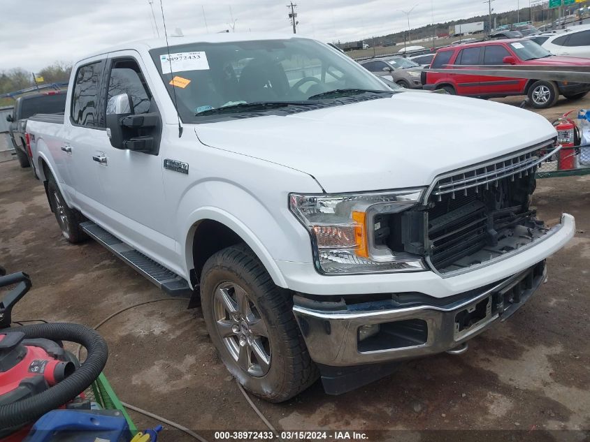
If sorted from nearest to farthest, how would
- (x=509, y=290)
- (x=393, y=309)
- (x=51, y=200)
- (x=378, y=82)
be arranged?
1. (x=393, y=309)
2. (x=509, y=290)
3. (x=378, y=82)
4. (x=51, y=200)

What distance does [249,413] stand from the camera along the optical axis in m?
2.80

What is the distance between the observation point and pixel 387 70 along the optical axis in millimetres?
18471

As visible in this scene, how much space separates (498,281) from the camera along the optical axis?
7.67 feet

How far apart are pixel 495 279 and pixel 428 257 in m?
0.34

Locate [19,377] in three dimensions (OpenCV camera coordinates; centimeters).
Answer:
(-96, 54, 174)

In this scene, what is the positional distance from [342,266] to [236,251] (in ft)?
2.30

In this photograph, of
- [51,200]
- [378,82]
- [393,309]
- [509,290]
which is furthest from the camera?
[51,200]

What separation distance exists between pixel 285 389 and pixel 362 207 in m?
1.08

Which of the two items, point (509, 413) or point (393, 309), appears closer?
point (393, 309)

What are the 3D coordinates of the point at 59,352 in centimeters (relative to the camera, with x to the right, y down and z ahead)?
(-91, 51, 194)

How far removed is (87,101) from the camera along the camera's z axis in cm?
448

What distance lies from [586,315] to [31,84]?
2585 centimetres

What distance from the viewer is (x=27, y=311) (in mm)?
4545

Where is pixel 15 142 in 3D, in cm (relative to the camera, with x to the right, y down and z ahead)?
(-774, -219, 1390)

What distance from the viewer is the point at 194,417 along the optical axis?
9.29 feet

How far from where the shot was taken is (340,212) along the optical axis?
2.15 m

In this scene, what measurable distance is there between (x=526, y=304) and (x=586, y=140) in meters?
2.43

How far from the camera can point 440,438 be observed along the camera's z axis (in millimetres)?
2461

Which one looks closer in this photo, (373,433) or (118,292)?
(373,433)

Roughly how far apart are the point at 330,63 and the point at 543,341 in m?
2.53

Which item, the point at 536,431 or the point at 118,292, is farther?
the point at 118,292

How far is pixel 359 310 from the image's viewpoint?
7.08 ft
